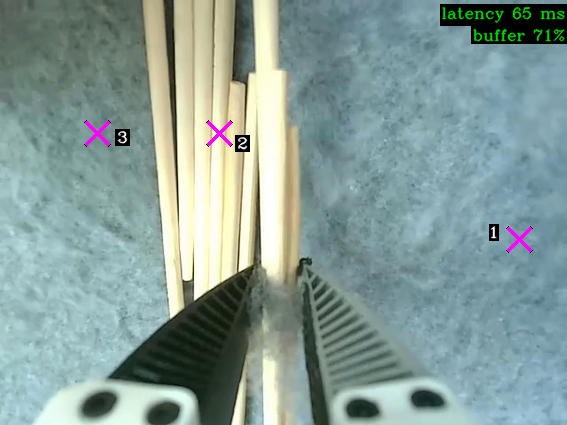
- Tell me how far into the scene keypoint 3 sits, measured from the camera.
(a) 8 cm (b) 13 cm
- (b) 13 cm
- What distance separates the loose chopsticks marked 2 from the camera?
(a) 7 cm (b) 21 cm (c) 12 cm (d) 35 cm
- (c) 12 cm
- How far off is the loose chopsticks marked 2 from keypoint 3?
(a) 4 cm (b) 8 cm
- (a) 4 cm
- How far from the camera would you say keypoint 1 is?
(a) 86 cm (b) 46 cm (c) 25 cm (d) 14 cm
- (d) 14 cm
